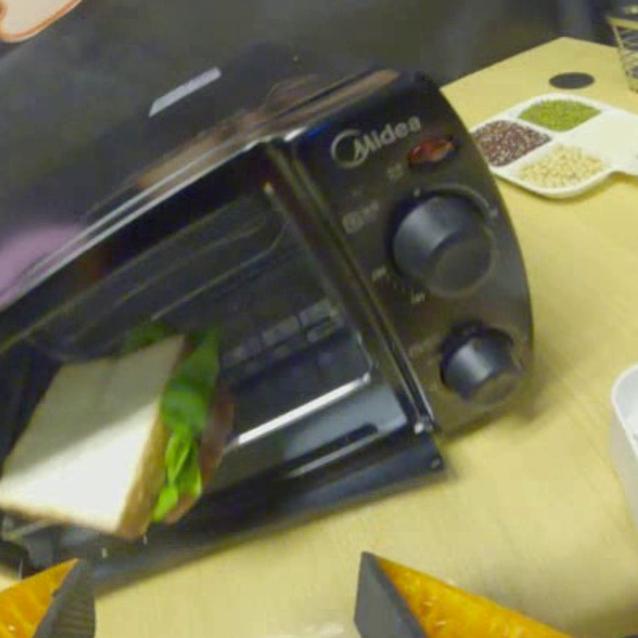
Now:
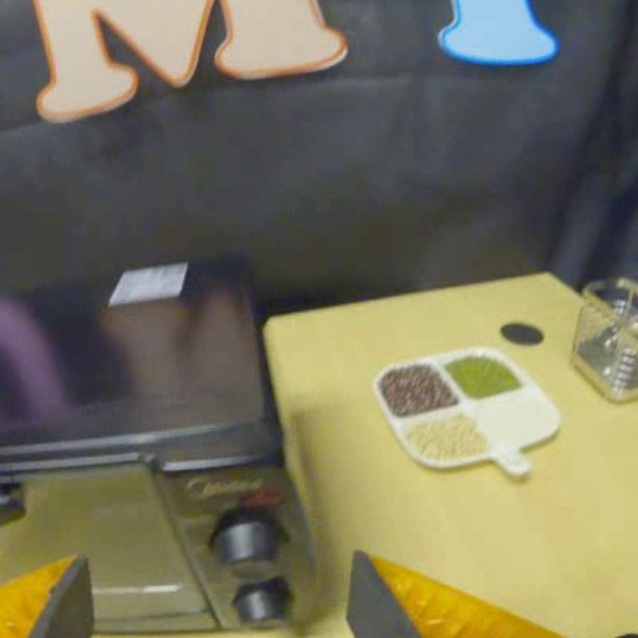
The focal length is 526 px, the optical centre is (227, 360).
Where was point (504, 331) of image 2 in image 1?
[553, 82]
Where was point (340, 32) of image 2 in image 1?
out of view
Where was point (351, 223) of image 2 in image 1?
[358, 37]
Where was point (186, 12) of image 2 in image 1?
out of view
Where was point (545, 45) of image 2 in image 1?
out of view
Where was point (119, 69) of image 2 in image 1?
out of view
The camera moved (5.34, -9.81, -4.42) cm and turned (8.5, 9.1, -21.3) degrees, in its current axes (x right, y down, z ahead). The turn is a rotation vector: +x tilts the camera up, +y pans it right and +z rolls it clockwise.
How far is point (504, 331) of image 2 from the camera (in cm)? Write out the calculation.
Same point in image 1: (553, 82)
Lens distortion: too large to triangulate
Depth ≈ 57.3 cm
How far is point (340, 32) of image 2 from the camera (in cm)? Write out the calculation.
Same point in image 1: out of view, so can't triangulate
Depth ≈ 49.5 cm
